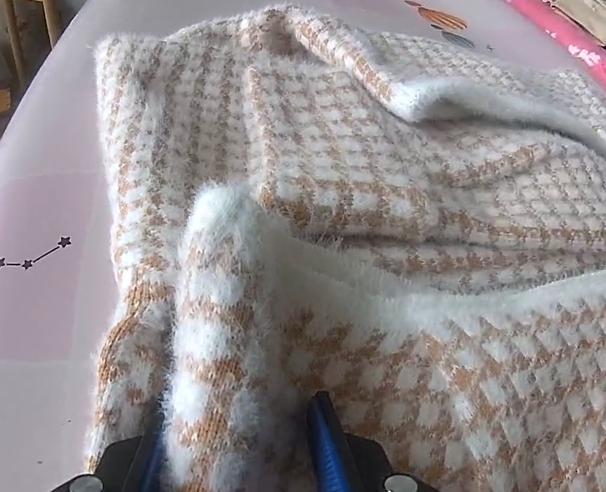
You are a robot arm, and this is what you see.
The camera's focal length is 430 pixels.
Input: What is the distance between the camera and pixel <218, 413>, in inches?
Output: It's about 3.6 inches away.
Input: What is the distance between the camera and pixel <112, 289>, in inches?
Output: It's about 5.8 inches away.
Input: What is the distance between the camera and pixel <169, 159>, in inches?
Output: It's about 6.4 inches away.
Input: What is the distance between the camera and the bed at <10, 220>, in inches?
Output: It's about 6.3 inches away.
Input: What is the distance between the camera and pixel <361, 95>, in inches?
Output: It's about 8.1 inches away.
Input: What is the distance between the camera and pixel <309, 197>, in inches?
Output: It's about 5.8 inches away.
